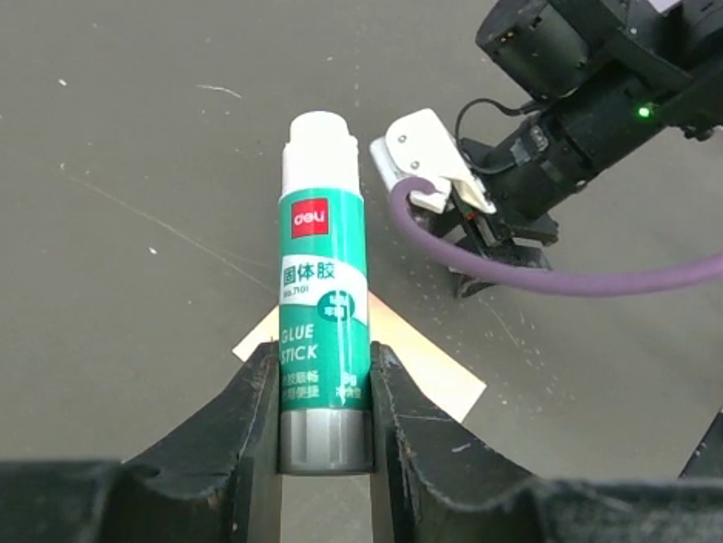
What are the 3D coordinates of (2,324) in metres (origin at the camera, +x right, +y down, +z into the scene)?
(-0.249, 0.037, 0.400)

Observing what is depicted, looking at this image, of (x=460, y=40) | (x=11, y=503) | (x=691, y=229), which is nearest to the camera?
(x=11, y=503)

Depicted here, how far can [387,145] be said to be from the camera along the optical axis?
1.178 ft

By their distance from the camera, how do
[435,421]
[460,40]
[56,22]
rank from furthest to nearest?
[460,40]
[56,22]
[435,421]

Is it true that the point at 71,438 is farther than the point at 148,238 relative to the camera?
No

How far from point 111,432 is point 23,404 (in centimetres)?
6.0

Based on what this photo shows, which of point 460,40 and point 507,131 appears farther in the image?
point 460,40

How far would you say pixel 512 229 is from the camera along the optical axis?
39.8 centimetres

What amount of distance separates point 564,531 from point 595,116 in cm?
36.5

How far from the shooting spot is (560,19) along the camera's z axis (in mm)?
326

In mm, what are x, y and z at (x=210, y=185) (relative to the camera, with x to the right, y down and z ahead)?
(-127, -71, 497)

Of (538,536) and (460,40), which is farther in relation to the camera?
(460,40)

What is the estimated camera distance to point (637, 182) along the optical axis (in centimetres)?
63.0

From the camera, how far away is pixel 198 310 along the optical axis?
1.448 ft

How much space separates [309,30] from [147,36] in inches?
6.38

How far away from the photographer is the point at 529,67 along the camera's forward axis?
34.4cm

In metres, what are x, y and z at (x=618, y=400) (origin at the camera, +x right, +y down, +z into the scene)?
(0.208, 0.105, 0.498)

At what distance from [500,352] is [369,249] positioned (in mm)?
135

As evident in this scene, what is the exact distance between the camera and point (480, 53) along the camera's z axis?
2.188ft

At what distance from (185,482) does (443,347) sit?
0.417m

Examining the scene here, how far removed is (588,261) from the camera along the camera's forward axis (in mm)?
561

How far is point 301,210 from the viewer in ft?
0.446

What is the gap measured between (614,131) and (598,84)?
2.9 centimetres
